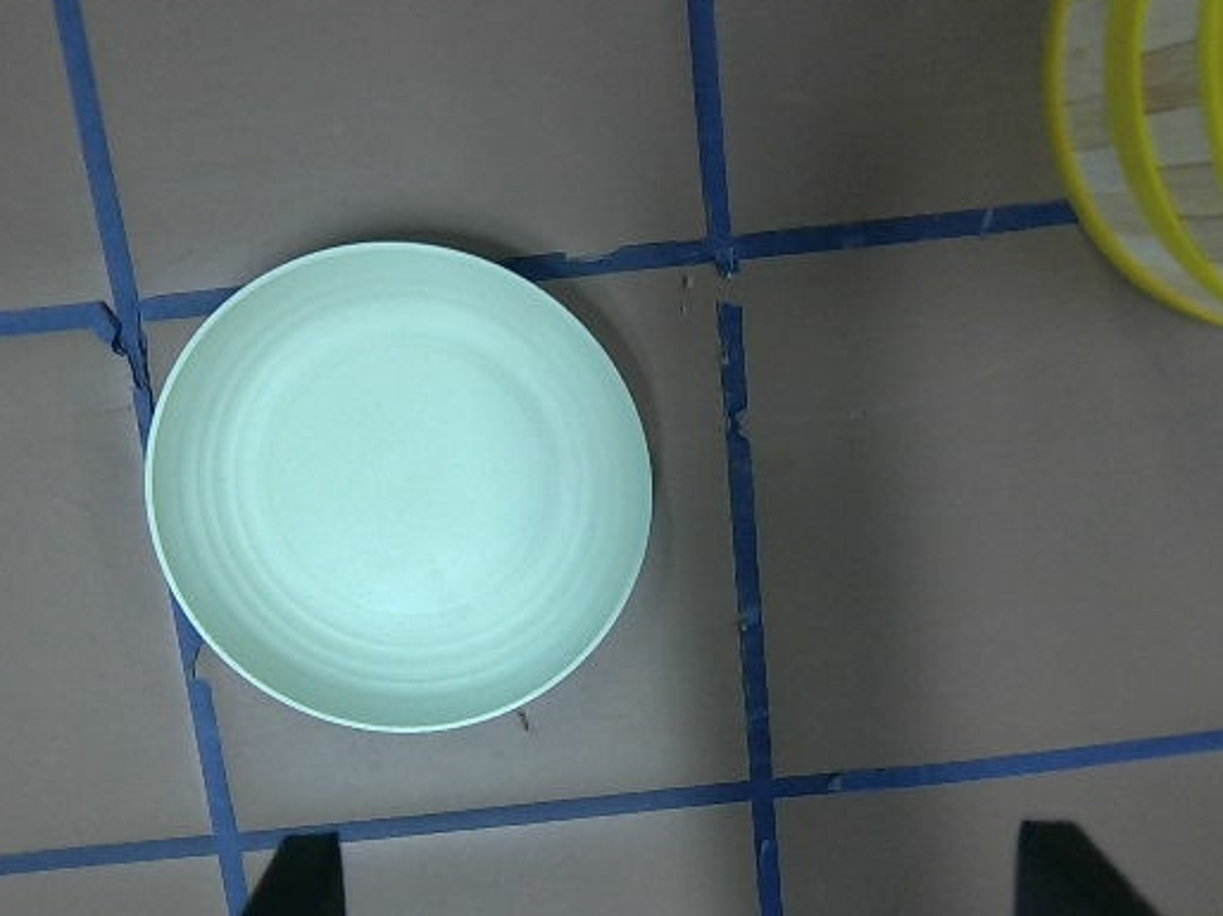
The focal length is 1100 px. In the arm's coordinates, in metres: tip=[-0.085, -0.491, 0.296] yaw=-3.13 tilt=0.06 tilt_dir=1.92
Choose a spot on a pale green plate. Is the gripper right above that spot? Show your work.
Pale green plate: at (403, 486)
Going straight down, the gripper lands at: (607, 481)
Gap right in the picture ≈ -0.084 m
Gap up in the picture ≈ -0.001 m
Picture right, in the arm's axes = (cos(yaw), sin(yaw)) = (cos(-3.13), sin(-3.13)) = (-1.000, -0.012)
Picture up, in the arm's axes = (-sin(yaw), cos(yaw)) = (0.012, -1.000)
Move = gap right · picture right + gap up · picture up = -0.084 · (-1.000, -0.012) + (-0.001) · (0.012, -1.000) = (0.084, 0.002) m
Target = tip + move = (-0.085, -0.491) + (0.084, 0.002) = (-0.001, -0.489) m
Distance to move = √(0.084² + 0.002²) = 0.084 m
Lined up (within 0.02 m)? 0.084 ≥ 0.02, so no
